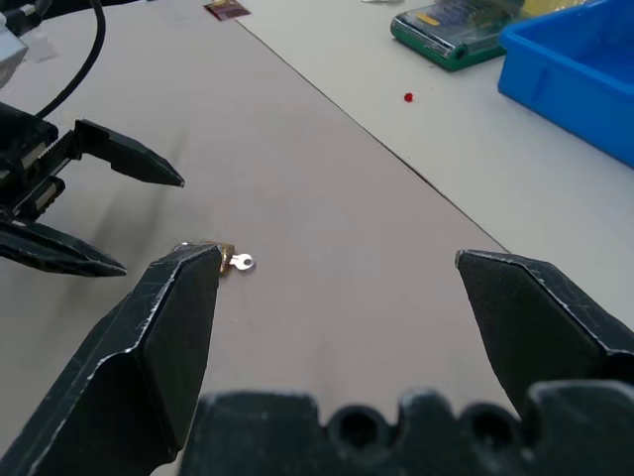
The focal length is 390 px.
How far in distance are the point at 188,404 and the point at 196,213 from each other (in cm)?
23.4

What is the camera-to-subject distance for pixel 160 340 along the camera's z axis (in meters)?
0.062

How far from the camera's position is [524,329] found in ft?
0.241

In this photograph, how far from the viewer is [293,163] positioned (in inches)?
13.20

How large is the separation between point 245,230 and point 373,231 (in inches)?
3.73

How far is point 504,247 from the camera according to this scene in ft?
0.916

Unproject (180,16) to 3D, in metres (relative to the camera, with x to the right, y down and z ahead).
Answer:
(-0.182, -0.303, 0.530)

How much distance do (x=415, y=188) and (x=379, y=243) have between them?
0.067 metres

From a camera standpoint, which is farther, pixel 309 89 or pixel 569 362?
pixel 309 89

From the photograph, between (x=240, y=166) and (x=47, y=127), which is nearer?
(x=47, y=127)

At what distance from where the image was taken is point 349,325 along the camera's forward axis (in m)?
0.238

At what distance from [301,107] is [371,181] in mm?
122

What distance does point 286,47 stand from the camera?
0.477 meters

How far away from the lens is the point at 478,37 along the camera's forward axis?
1.442ft

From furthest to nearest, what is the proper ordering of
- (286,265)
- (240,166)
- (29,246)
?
(240,166) > (286,265) > (29,246)

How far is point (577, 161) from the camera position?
1.132ft

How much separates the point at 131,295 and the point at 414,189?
281 millimetres

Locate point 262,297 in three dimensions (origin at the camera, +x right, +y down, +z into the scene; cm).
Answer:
(-3.3, 3.9, 25.0)

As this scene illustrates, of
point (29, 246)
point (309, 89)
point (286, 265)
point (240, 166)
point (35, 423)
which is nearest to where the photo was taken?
point (35, 423)

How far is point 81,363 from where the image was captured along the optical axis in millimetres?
56

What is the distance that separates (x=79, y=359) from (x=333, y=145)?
319 millimetres

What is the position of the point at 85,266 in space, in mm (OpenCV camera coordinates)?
(-119, 15, 202)

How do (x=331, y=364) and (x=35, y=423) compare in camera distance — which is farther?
(x=331, y=364)
